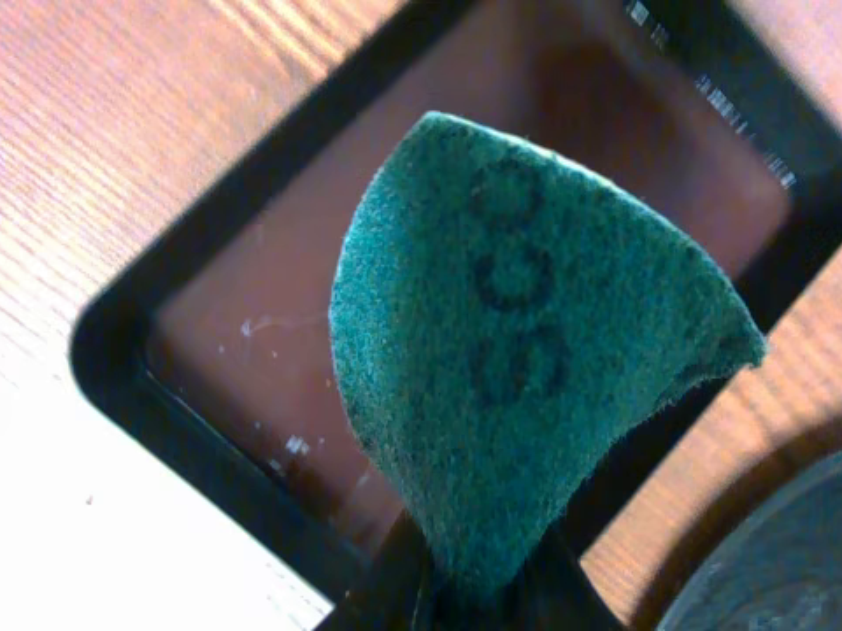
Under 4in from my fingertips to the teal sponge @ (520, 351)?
Yes
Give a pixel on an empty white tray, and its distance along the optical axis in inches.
This image doesn't seem to have an empty white tray in it.
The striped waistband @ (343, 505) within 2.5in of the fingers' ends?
I don't see any striped waistband in this image.
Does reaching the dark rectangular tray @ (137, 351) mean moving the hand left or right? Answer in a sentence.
In this image, the dark rectangular tray @ (137, 351) sits on the gripper's left.
